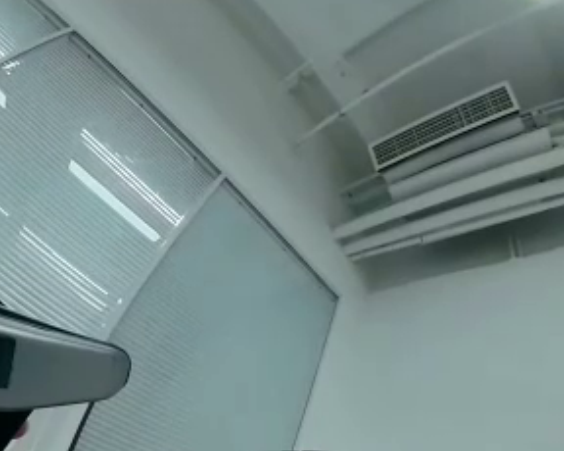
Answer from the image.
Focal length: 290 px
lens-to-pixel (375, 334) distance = 1.77 m
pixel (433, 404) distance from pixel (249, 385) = 0.94 m
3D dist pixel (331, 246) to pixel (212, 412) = 1.39 m
